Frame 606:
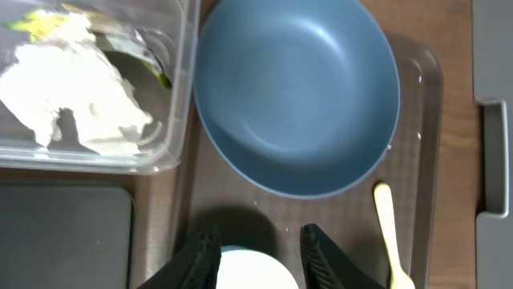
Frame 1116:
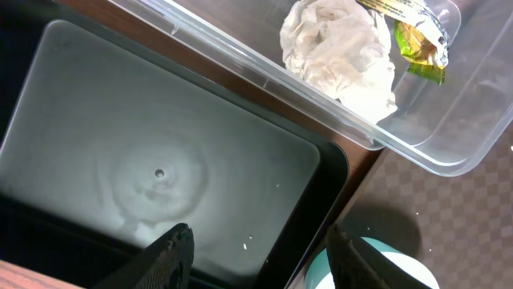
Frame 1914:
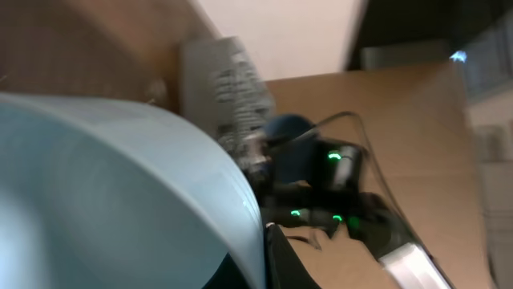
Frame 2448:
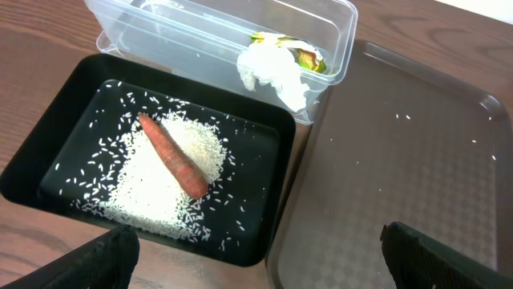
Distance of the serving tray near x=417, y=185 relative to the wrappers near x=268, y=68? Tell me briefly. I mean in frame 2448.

Close to 0.258 meters.

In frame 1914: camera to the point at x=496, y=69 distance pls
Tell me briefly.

Maybe 1.688 meters.

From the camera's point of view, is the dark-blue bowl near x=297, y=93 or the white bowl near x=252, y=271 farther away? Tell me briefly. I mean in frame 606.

The dark-blue bowl is more distant.

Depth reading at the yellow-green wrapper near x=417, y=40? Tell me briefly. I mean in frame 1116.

I'd say 0.189 meters.

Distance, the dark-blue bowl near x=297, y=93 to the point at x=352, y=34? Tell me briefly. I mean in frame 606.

Around 0.082 meters, point to point.

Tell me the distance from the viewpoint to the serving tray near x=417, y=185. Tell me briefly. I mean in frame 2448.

0.358 meters.

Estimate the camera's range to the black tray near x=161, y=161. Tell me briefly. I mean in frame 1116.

Somewhere near 0.229 meters.

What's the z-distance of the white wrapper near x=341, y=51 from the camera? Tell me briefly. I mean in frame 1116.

Approximately 0.169 meters.

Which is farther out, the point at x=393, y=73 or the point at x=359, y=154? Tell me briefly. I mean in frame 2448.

The point at x=393, y=73 is more distant.

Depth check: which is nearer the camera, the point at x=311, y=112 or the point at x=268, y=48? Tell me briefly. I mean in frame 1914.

That would be the point at x=268, y=48.

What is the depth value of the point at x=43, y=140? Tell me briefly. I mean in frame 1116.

It's about 0.218 meters away.

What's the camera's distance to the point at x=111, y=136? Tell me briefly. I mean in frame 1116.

It's about 0.222 meters away.

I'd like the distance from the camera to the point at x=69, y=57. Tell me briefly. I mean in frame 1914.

0.252 meters, roughly.

